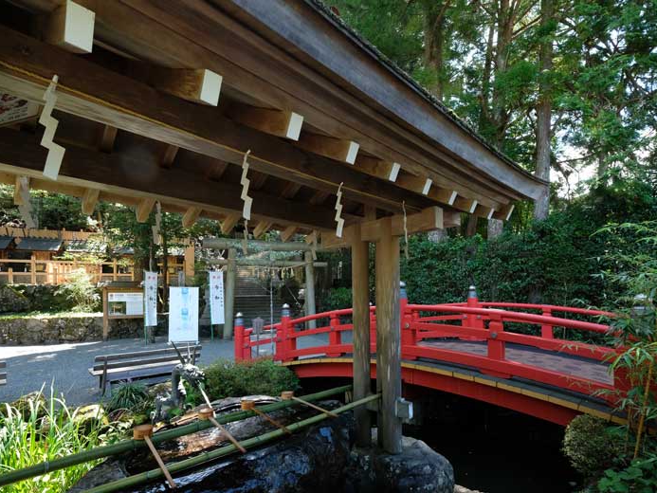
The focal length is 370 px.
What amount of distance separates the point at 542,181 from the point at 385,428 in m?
3.04

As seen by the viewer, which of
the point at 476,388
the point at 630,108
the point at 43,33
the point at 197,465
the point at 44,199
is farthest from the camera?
the point at 44,199

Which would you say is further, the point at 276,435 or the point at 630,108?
the point at 630,108

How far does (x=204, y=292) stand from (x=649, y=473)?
564 inches

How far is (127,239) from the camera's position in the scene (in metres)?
13.9

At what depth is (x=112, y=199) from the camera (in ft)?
8.87

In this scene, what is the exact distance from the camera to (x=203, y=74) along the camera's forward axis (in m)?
1.42

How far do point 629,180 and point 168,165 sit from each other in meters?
7.96

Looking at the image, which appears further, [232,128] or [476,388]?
[476,388]

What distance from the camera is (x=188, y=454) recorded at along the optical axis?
278cm

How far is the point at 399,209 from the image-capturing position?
3.62 metres

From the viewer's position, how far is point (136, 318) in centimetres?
1378

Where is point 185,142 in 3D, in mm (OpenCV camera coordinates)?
(-725, -527, 1919)

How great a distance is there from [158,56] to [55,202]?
2199cm

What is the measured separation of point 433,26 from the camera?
1138 centimetres

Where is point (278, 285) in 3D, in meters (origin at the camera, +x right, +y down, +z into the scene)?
(-2.39, 1.89, 18.03)

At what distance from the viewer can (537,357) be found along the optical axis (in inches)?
212

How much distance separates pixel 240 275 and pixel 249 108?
751 inches

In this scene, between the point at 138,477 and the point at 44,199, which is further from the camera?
the point at 44,199

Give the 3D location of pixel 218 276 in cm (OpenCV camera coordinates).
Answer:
(-249, 68, 856)

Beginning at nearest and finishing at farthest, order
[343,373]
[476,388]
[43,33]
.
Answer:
[43,33] < [476,388] < [343,373]

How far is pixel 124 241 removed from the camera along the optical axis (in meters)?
14.0

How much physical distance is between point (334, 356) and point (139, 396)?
3.26m
